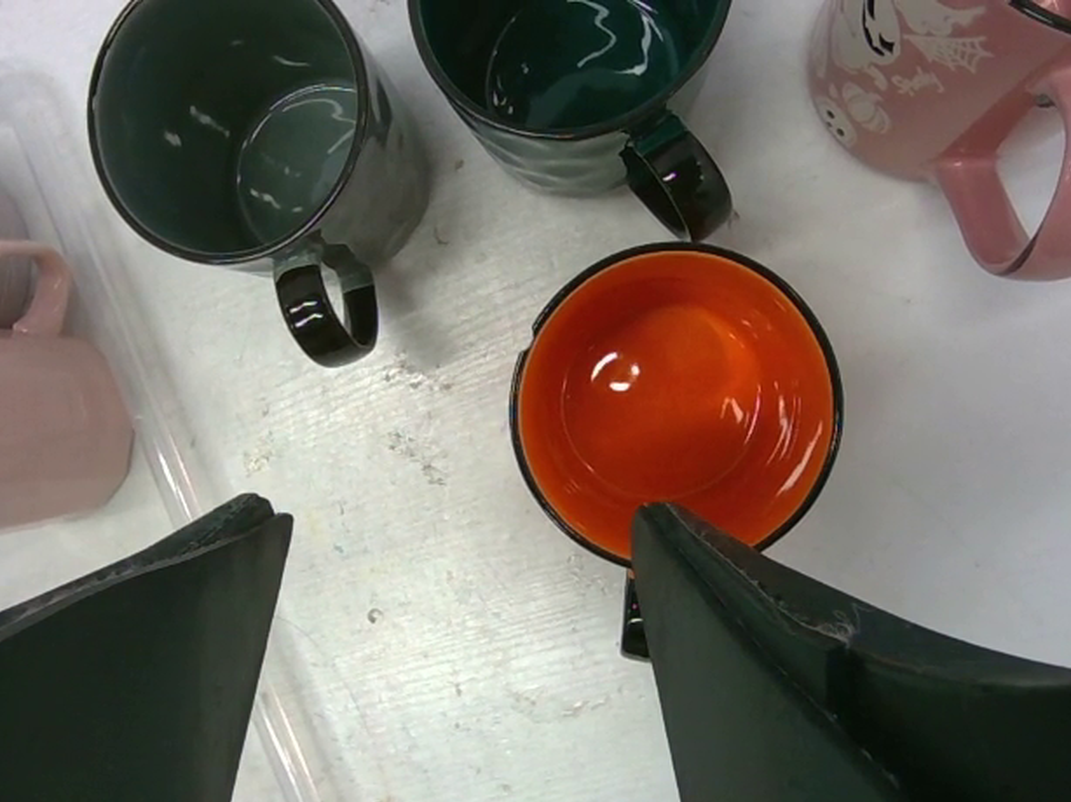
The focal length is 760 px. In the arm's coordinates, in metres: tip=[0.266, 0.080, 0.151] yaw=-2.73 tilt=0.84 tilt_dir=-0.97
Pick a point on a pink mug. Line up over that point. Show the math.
Pink mug: at (934, 70)
Where the gripper would land: (537, 443)
Gap right in the picture ~ 0.110 m
Gap up in the picture ~ 0.105 m
Picture right, in the arm's axes = (cos(yaw), sin(yaw)) = (cos(-2.73), sin(-2.73)) = (-0.916, -0.400)
Picture up, in the arm's axes = (-sin(yaw), cos(yaw)) = (0.400, -0.916)
Move = gap right * picture right + gap up * picture up = 0.110 * (-0.916, -0.400) + 0.105 * (0.400, -0.916) = (-0.059, -0.140) m
Goal = tip + move = (0.266, 0.080) + (-0.059, -0.140) = (0.207, -0.060) m
Length of the move = sqrt((-0.059)**2 + (-0.140)**2) = 0.152 m
Lined up before moving (within 0.02 m)? 0.152 >= 0.02, so no
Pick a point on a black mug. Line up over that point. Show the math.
Black mug: at (260, 164)
Where the gripper would land: (537, 443)
Gap right in the picture ~ -0.111 m
Gap up in the picture ~ 0.112 m
Picture right, in the arm's axes = (cos(yaw), sin(yaw)) = (cos(-2.73), sin(-2.73)) = (-0.916, -0.400)
Picture up, in the arm's axes = (-sin(yaw), cos(yaw)) = (0.400, -0.916)
Move = gap right * picture right + gap up * picture up = -0.111 * (-0.916, -0.400) + 0.112 * (0.400, -0.916) = (0.146, -0.058) m
Goal = tip + move = (0.266, 0.080) + (0.146, -0.058) = (0.412, 0.022) m
Length of the move = sqrt(0.146**2 + (-0.058)**2) = 0.157 m
Lined up before moving (within 0.02 m)? 0.157 >= 0.02, so no
